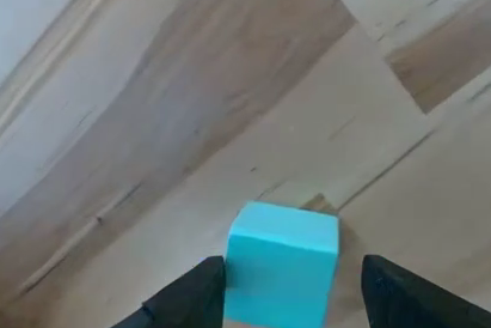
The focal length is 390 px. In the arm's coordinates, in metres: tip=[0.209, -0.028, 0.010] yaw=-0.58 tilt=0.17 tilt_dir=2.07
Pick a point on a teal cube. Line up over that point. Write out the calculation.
Teal cube: pixel (282, 268)
Spot straight below the gripper: (298, 276)
Gap right in the picture ≈ -0.004 m
Gap up in the picture ≈ 0.004 m
Picture right, in the arm's axes = (cos(yaw), sin(yaw)) = (cos(-0.58), sin(-0.58)) = (0.836, -0.548)
Picture up, in the arm's axes = (-sin(yaw), cos(yaw)) = (0.548, 0.836)
Move = gap right × picture right + gap up × picture up = -0.004 × (0.836, -0.548) + 0.004 × (0.548, 0.836) = (-0.001, 0.006) m
Target = tip + move = (0.209, -0.028) + (-0.001, 0.006) = (0.208, -0.022) m
Length of the move = √((-0.001)² + 0.006²) = 0.006 m
Lined up before moving (within 0.02 m)? 0.006 < 0.02, so yes
